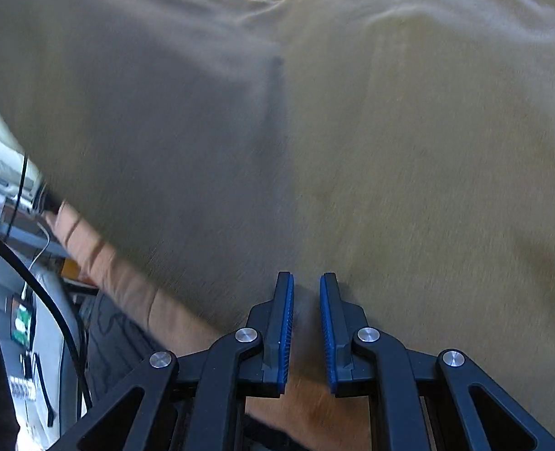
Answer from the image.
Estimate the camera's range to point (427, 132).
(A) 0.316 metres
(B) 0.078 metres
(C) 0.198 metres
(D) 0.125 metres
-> D
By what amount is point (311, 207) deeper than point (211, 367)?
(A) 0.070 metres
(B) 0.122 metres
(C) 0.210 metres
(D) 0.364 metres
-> A
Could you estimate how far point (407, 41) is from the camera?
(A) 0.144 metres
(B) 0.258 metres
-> A
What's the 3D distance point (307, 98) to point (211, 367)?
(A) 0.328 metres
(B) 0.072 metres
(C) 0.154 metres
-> C
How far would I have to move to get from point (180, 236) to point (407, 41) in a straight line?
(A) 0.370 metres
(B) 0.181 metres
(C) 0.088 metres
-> B
